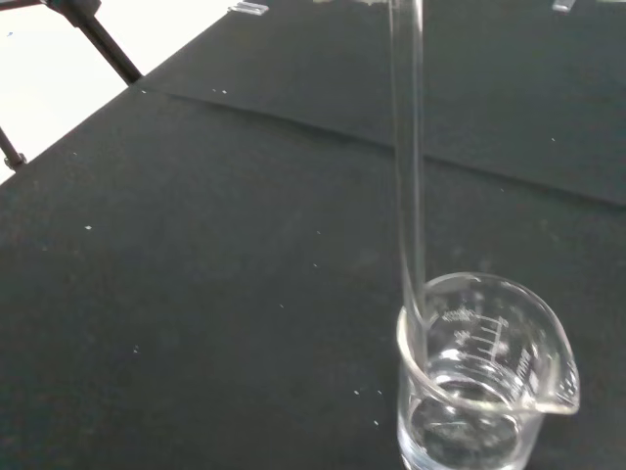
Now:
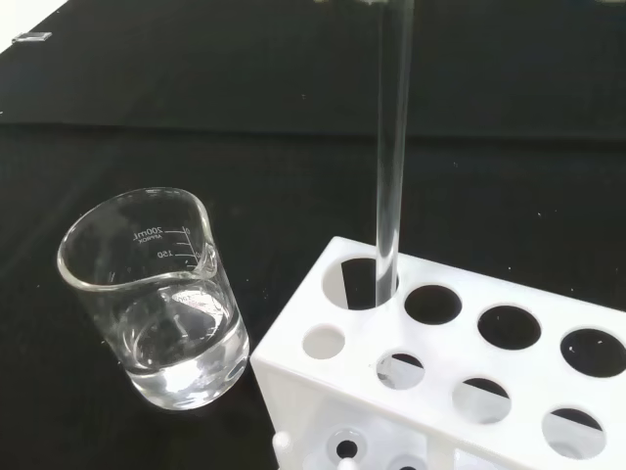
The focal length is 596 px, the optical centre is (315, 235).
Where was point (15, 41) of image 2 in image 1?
[230, 10]
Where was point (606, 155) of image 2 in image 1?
out of view
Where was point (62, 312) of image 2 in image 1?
[309, 344]
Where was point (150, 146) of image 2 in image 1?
[385, 167]
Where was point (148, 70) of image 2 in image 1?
[376, 75]
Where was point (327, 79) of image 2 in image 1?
[580, 126]
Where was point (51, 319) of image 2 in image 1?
[298, 349]
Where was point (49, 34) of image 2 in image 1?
[265, 8]
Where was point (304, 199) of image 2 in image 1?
[566, 272]
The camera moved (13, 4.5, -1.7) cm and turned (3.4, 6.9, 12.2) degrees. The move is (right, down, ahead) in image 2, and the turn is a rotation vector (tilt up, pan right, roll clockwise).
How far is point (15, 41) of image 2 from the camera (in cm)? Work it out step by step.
Same point in image 1: (230, 10)
Lens distortion: small
Corrected for the turn = (230, 10) rotated by (-3.4, -6.9, -12.2) degrees = (115, 74)
Parallax in x = 115 - 15 = 100 px
Pixels from centre = 115 - 315 = -200 px
Depth = (focal length * move right - pixels from centre * move ahead) / parallax = (596 * 13 - (-200) * (-1.7)) / 100 = (7748 - 340) / 100 = 7408 / 100 = 74.1 cm
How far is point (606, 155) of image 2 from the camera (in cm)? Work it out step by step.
Same point in image 1: out of view, so can't triangulate
Estimated depth: about 42.0 cm
